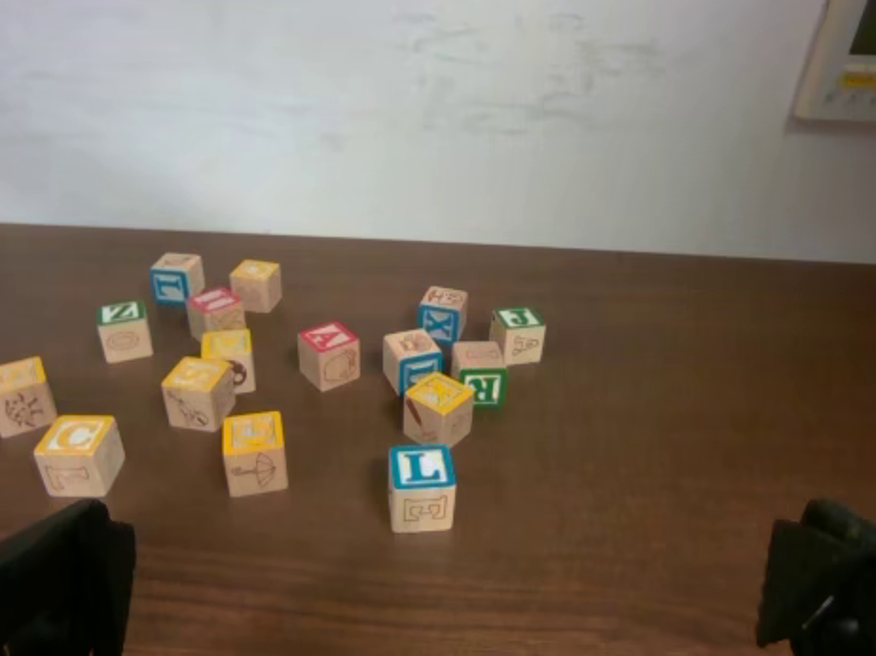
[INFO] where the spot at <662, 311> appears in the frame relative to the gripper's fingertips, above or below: above
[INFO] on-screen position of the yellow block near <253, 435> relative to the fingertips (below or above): above
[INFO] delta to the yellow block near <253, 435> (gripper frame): left 8.8 centimeters, down 12.2 centimeters and forward 19.6 centimeters
